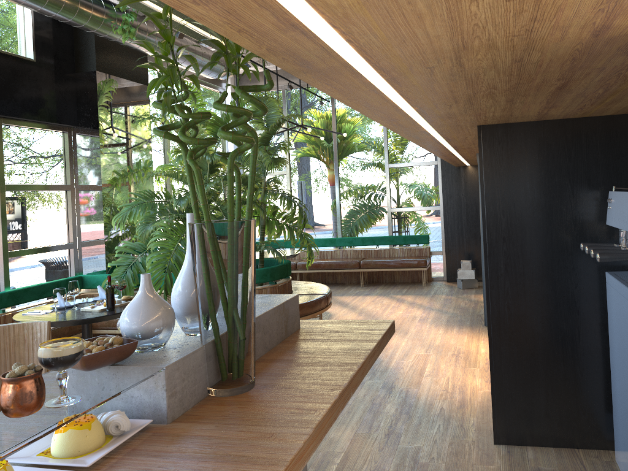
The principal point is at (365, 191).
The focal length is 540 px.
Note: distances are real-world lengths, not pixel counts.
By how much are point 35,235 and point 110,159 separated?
1212 millimetres

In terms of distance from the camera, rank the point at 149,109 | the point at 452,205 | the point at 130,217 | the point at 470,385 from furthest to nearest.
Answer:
the point at 452,205 → the point at 149,109 → the point at 130,217 → the point at 470,385

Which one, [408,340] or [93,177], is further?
[93,177]

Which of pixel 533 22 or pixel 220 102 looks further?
pixel 220 102

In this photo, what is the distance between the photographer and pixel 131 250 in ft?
20.8

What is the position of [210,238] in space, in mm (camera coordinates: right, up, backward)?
(-454, -137, -1586)

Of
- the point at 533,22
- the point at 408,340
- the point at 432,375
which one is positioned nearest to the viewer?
the point at 533,22

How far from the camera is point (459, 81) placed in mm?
2010

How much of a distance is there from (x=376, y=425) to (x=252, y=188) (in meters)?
2.73

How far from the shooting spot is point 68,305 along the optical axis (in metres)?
4.87

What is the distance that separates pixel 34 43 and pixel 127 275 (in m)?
2.75

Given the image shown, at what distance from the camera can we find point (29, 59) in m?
5.91

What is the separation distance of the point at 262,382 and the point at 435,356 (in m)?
3.89

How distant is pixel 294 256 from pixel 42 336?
5.99m

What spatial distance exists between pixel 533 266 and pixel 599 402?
35.4 inches

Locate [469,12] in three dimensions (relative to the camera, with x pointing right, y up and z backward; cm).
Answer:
(23, 41, -123)

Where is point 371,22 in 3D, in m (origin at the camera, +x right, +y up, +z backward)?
(0.01, 0.39, -1.27)

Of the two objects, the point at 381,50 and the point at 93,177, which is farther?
the point at 93,177

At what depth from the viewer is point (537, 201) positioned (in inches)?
133

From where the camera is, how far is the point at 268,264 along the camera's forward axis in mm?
7149

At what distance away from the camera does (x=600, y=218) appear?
3.30m

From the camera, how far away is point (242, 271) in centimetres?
162

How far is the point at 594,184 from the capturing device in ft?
10.8
